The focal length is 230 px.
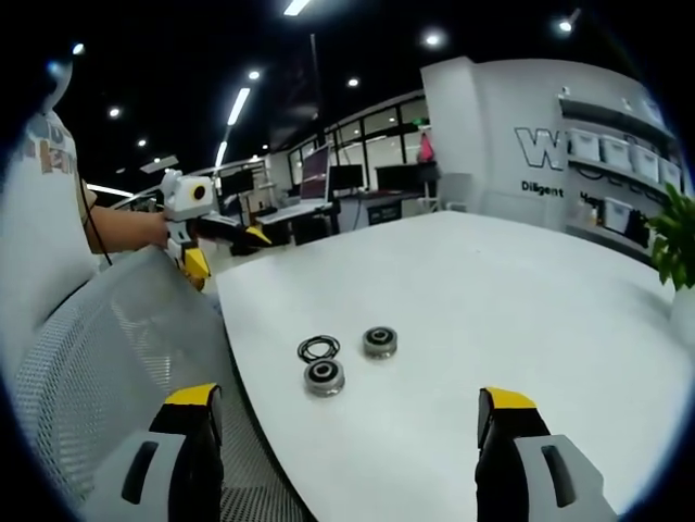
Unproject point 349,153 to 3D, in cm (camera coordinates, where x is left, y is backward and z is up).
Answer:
(2.9, -387.0, 224.8)

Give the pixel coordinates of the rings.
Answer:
(316, 349)

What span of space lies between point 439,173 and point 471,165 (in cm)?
39.3

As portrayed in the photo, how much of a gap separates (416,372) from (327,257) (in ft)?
1.393

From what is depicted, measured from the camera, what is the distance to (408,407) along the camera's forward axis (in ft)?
0.618

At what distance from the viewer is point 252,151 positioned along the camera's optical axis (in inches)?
155.27

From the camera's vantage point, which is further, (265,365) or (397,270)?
(397,270)

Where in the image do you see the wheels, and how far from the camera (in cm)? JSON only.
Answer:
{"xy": [323, 376], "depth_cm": 21.3}

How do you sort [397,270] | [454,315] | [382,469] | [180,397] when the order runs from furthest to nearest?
[397,270] > [454,315] > [382,469] > [180,397]

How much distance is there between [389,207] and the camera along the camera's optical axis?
219.1cm

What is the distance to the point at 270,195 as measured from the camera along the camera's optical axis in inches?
148.70

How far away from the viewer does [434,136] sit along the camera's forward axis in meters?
2.134

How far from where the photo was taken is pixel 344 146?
3.876 m

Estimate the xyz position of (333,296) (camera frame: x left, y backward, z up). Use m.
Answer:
(0.030, -0.405, -0.039)

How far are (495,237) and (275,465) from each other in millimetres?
808

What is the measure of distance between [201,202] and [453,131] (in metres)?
2.565

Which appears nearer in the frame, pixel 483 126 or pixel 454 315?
pixel 454 315

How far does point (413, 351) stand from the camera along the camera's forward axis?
25.8 centimetres

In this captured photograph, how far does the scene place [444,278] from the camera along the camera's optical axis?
42.4cm
